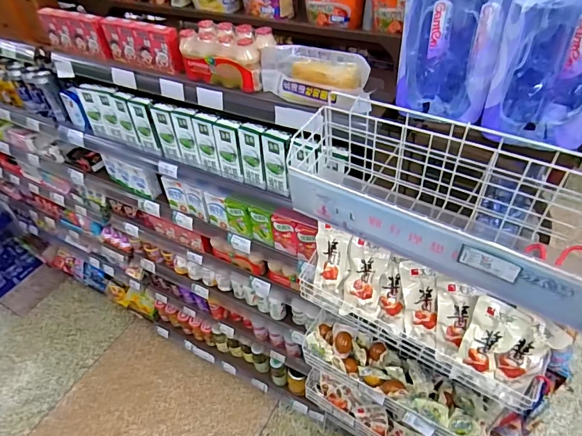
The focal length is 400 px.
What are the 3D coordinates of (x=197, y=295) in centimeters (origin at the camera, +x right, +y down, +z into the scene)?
(-33.5, 27.9, 143.3)

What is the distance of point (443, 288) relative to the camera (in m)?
0.64

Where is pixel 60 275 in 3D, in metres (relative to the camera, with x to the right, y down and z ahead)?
(-1.209, 0.304, 2.111)

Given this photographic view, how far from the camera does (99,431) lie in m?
1.53

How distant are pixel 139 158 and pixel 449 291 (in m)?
0.80

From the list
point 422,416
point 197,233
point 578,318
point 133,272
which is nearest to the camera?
point 578,318

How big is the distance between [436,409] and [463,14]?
671 mm

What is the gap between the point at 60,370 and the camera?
67.82 inches

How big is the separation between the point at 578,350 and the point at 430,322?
1.44 metres

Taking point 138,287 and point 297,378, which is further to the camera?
point 138,287

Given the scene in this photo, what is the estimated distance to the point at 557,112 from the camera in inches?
16.85

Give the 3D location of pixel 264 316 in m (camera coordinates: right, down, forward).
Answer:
(-0.084, 0.317, 1.288)

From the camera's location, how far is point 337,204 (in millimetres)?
516

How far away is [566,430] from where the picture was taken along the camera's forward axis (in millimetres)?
1443

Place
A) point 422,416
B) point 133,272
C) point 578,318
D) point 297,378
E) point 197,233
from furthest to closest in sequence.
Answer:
point 133,272, point 297,378, point 197,233, point 422,416, point 578,318

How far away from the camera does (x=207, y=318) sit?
1505mm

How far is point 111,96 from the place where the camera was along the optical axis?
93.2cm

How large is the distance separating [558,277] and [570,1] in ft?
0.85

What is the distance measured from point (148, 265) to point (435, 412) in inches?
42.37

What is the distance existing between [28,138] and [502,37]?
137.0cm

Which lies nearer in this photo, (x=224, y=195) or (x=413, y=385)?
(x=413, y=385)

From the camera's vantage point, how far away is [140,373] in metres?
1.70
